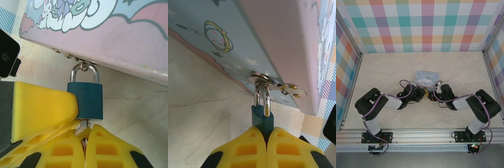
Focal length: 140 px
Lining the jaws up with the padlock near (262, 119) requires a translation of 0.1 inches to the left and 0.7 inches up.
